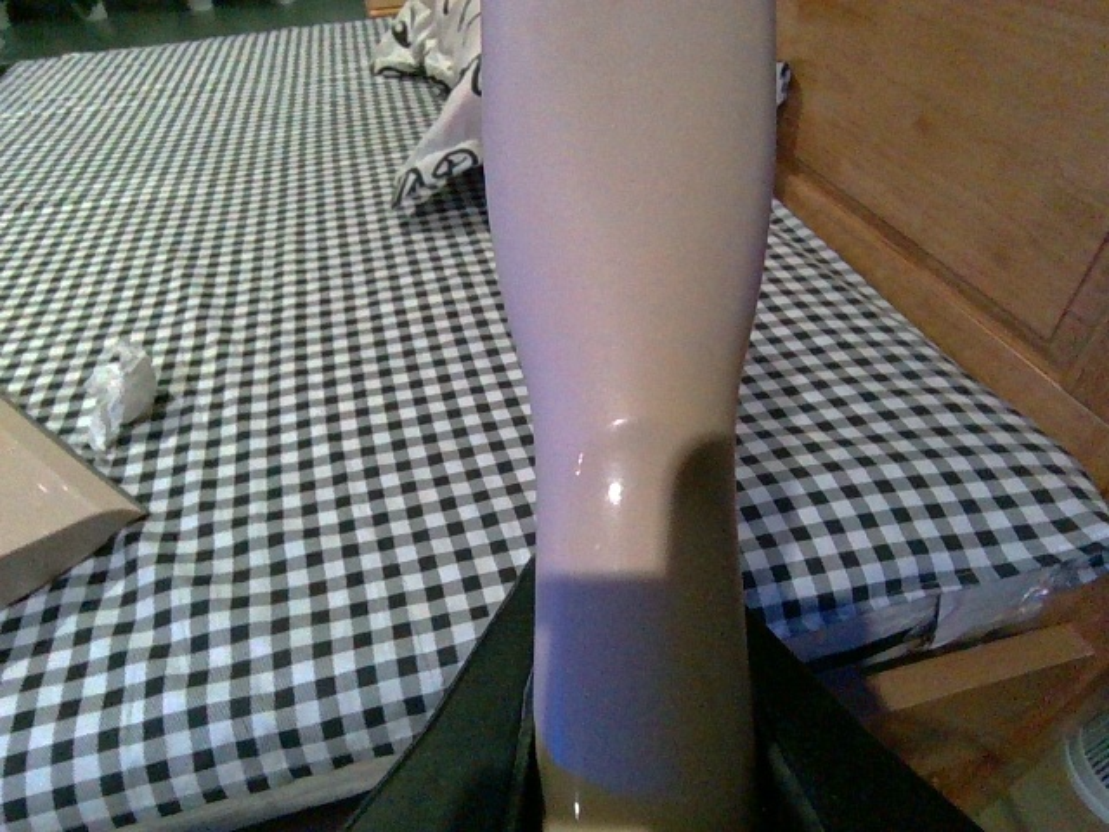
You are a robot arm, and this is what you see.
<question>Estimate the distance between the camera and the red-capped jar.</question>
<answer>No red-capped jar in view, so I can't say.</answer>
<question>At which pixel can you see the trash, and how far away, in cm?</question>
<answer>[116, 394], 48.9 cm</answer>
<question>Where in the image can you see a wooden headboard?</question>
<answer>[971, 156]</answer>
